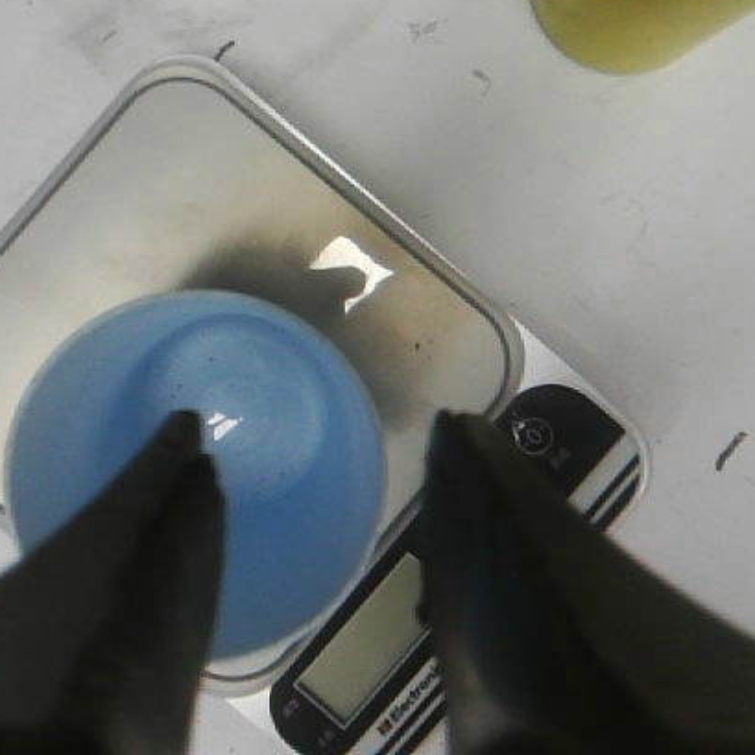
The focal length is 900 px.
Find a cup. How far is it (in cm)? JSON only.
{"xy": [290, 427], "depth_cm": 20.9}
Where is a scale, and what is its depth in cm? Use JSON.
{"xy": [192, 187], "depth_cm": 25.8}
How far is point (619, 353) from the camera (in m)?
0.295
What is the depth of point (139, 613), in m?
0.083
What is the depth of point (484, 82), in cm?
29.5
